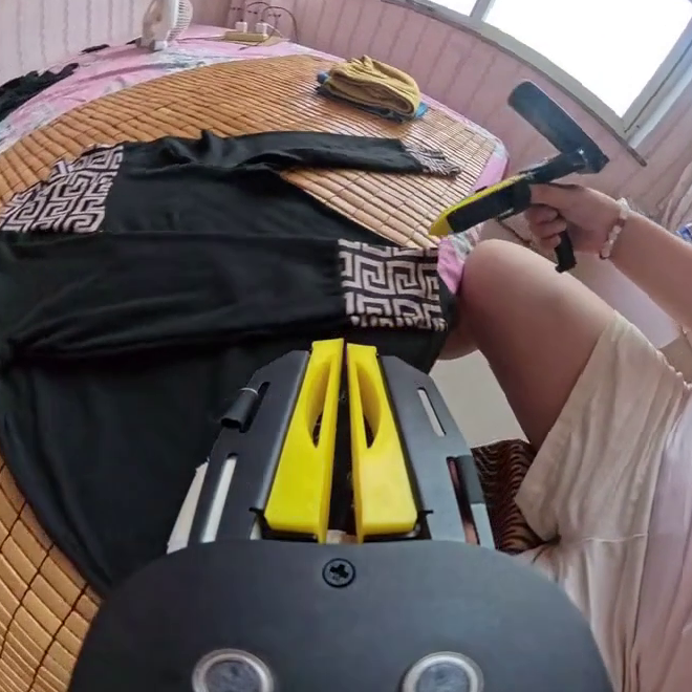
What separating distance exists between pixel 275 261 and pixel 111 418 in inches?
8.94

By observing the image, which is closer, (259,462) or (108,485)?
(259,462)

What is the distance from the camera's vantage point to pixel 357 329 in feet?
0.989

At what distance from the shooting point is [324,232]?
0.361 meters

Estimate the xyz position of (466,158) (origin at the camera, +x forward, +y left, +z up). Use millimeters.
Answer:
(667, -327, 509)

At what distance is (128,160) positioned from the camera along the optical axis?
1.095 feet

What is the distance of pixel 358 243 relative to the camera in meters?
0.347

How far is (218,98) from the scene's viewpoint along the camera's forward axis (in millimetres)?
499

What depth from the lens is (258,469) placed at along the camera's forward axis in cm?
7.1

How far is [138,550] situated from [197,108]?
73.9 centimetres

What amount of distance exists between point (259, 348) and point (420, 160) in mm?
546

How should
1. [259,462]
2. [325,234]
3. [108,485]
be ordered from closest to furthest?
[259,462] < [108,485] < [325,234]

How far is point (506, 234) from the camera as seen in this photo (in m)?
1.708

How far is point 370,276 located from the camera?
0.337 metres

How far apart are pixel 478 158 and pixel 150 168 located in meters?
0.822

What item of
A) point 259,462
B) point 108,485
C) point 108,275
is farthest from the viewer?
point 108,275

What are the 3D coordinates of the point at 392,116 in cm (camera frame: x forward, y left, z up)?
(62.9, -12.1, 60.0)

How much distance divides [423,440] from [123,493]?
0.234m

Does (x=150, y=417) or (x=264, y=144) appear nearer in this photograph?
(x=150, y=417)

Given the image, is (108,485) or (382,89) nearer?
(108,485)

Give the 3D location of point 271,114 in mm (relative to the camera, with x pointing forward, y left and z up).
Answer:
(505, 163, 494)

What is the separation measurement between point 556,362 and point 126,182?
0.624m

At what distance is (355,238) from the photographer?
14.57 inches
